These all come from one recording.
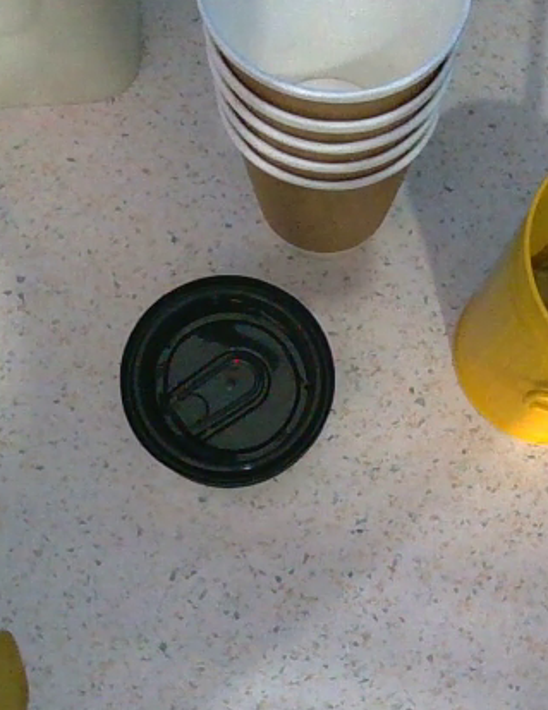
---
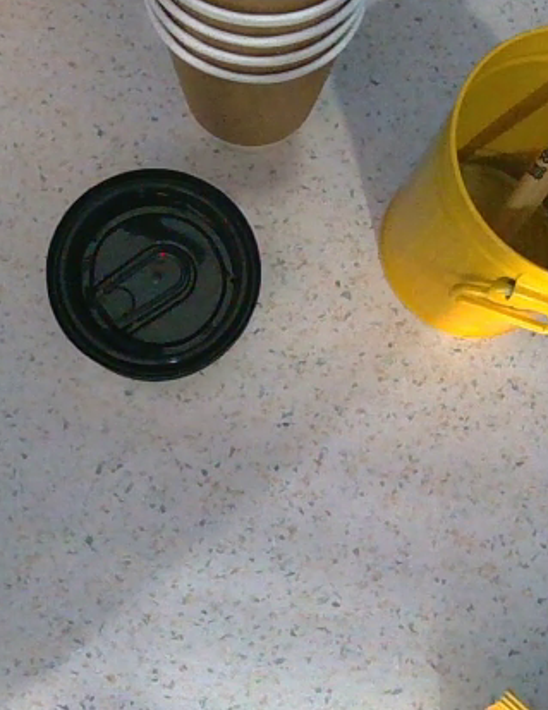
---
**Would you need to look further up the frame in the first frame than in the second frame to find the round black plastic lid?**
No.

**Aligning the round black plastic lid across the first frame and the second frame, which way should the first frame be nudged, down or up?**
Up.

